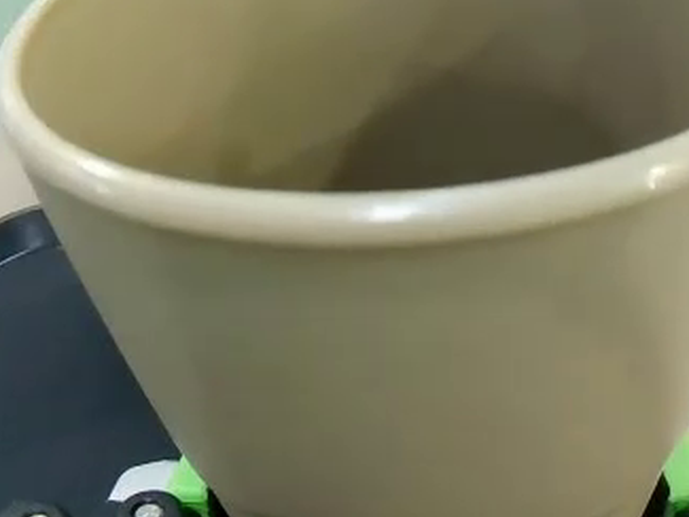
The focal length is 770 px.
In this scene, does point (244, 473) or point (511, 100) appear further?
point (511, 100)

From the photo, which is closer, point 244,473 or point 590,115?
point 244,473

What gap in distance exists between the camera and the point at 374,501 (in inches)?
3.09

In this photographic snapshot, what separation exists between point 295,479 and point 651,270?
0.04m

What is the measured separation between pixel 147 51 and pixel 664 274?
0.240ft

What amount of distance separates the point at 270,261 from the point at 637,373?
3.6 cm

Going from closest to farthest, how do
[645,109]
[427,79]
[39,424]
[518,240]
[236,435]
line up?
[518,240] → [236,435] → [645,109] → [427,79] → [39,424]

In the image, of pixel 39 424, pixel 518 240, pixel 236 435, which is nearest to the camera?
pixel 518 240

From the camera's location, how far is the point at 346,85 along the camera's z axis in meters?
0.12

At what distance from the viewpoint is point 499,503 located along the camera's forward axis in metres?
0.08

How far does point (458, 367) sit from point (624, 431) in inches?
0.94

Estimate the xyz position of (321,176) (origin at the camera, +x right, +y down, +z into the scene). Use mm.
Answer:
(-4, -14, 128)

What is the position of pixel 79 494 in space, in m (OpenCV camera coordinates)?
(-0.082, 0.073, 0.220)

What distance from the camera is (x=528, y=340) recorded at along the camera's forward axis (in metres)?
0.06

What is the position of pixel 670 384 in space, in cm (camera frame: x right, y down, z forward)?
(3.3, 1.3, 7.2)

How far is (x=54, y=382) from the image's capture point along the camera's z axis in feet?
0.84

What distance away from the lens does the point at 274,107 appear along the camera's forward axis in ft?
0.39

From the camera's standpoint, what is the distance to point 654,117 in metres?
0.10

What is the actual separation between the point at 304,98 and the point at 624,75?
0.05m

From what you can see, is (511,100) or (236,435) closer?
(236,435)

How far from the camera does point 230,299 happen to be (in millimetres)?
62

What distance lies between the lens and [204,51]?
0.352ft
